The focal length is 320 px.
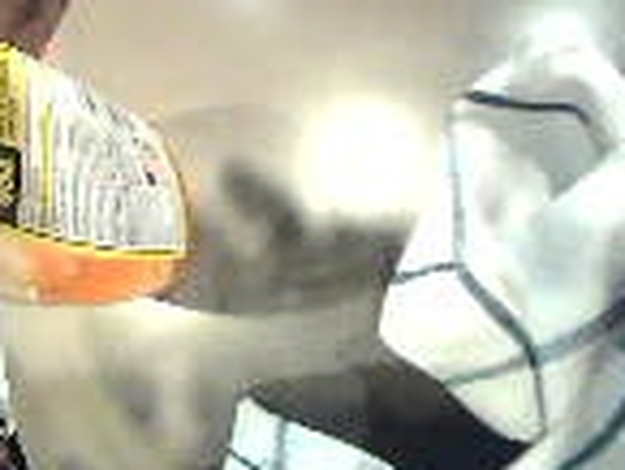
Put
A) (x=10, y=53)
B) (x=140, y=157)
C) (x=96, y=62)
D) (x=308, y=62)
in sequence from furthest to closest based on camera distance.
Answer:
(x=96, y=62) → (x=308, y=62) → (x=140, y=157) → (x=10, y=53)

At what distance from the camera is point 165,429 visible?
0.12 m

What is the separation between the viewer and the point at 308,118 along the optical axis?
0.429 ft

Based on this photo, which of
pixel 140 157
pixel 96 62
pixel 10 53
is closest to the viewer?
pixel 10 53

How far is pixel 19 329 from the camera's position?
0.15 m

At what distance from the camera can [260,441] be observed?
105mm

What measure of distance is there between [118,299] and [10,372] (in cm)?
13.7

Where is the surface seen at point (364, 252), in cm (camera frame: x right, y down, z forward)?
(1.9, 0.6, 11.9)

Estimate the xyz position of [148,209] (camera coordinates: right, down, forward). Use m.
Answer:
(-0.059, -0.009, 0.107)

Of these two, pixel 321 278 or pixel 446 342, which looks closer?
pixel 446 342

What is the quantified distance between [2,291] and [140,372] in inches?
3.16

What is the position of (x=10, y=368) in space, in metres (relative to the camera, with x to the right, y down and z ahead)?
(-0.184, 0.097, 0.143)

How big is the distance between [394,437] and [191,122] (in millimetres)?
156

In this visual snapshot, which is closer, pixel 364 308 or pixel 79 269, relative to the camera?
pixel 79 269

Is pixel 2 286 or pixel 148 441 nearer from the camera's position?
pixel 2 286

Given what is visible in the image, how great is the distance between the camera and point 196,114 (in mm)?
143

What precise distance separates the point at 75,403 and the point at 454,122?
0.682ft

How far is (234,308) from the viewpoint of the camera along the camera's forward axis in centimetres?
12.4

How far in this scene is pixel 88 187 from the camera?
78 millimetres

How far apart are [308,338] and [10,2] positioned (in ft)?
12.62

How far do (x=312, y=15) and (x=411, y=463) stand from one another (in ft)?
0.62

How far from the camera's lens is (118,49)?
0.543 feet

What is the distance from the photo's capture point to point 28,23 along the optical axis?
4.852 ft
